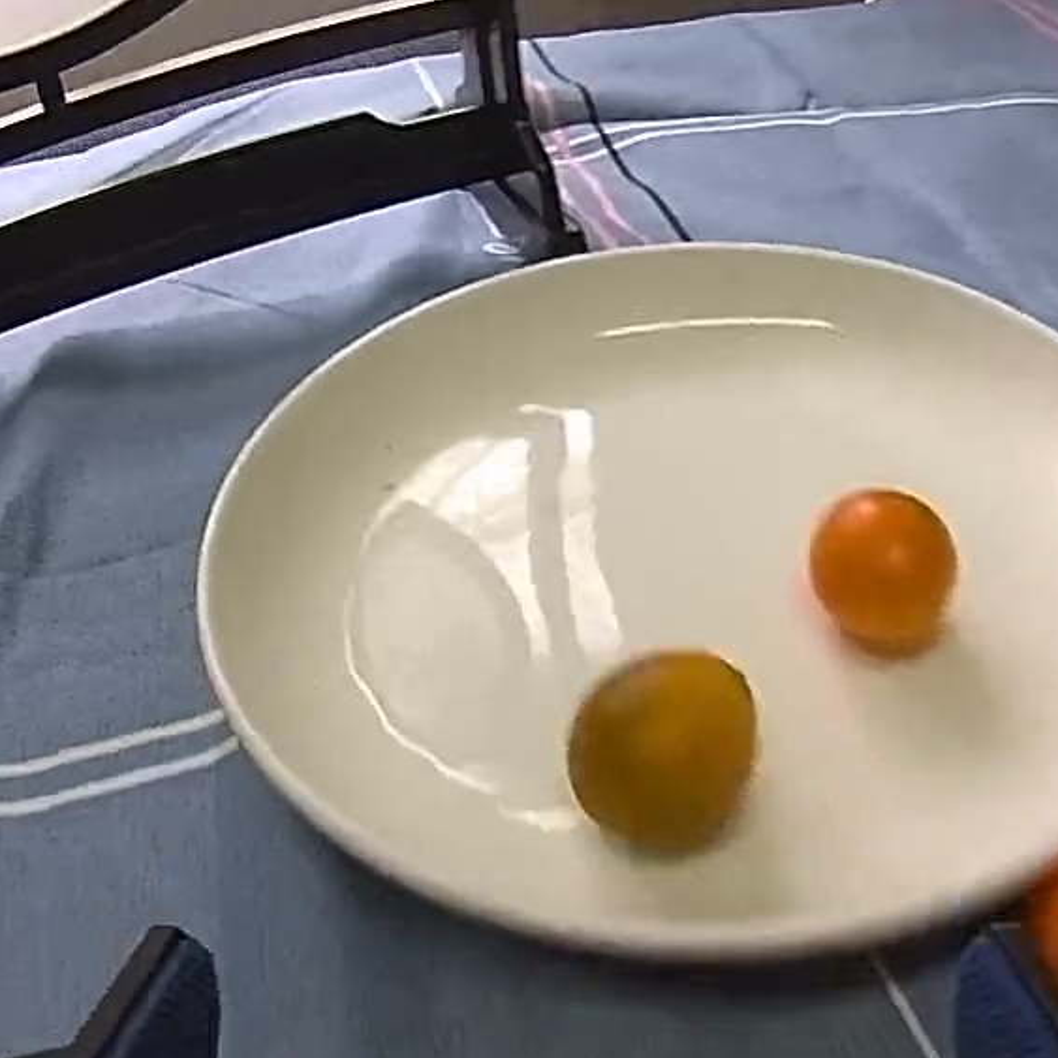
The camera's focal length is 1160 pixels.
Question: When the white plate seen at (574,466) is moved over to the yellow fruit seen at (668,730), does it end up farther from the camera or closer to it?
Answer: Closer

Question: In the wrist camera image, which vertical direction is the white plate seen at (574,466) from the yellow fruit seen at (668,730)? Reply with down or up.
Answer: Up

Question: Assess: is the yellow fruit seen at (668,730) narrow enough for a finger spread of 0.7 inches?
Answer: No

